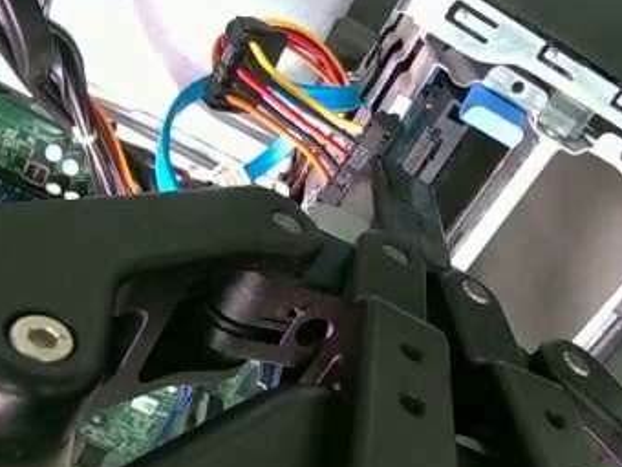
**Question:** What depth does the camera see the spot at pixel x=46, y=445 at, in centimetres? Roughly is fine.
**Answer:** 7

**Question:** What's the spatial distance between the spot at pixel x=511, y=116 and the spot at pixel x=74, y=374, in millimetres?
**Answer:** 141

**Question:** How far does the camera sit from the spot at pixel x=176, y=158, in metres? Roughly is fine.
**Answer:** 0.36

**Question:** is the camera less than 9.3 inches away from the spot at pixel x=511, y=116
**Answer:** Yes

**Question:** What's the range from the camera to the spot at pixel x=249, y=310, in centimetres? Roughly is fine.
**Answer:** 11

